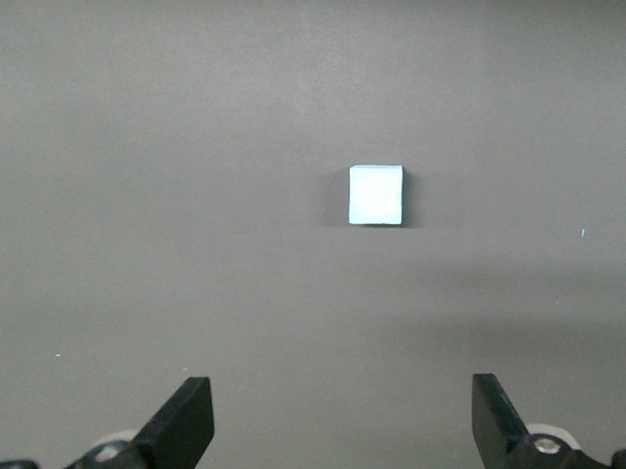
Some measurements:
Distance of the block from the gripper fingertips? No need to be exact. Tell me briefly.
Looks like 0.37 m.
